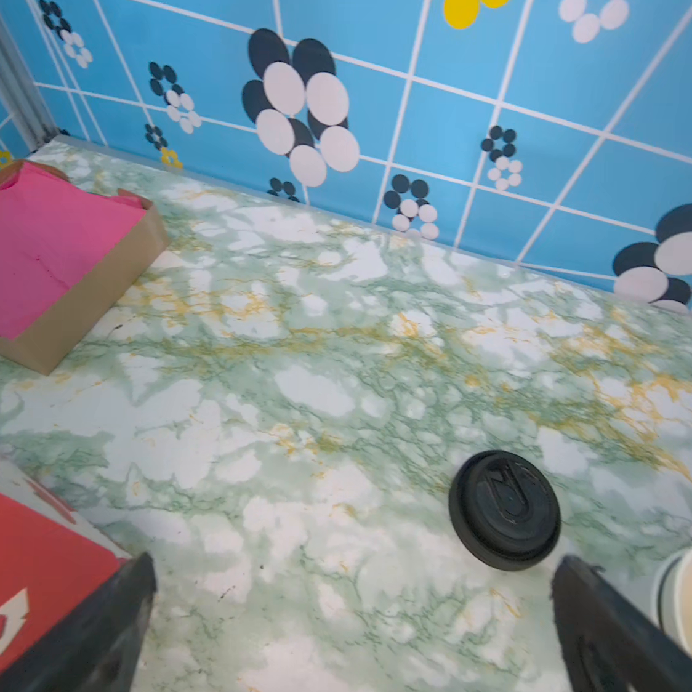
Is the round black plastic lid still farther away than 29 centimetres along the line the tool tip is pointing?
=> no
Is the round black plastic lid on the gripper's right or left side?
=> Pretty sure it's right.
